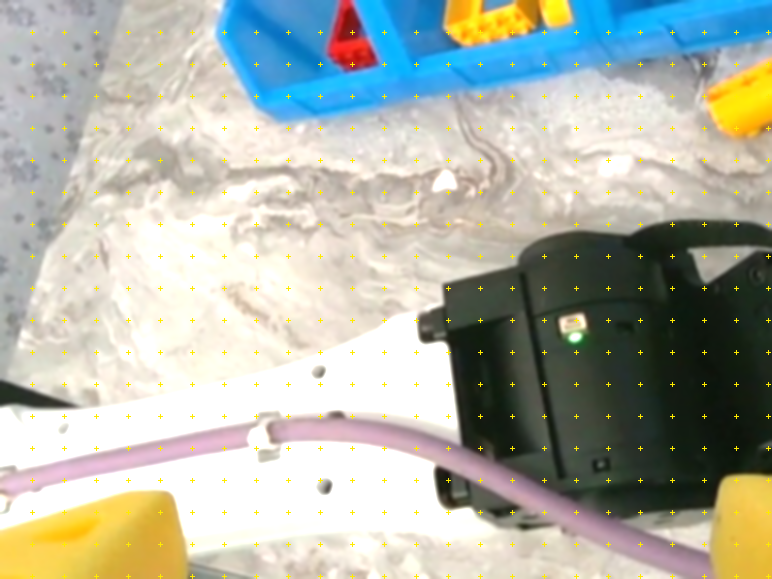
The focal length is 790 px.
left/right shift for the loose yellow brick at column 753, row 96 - 7 in to the right
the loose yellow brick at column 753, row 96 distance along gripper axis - 14 in
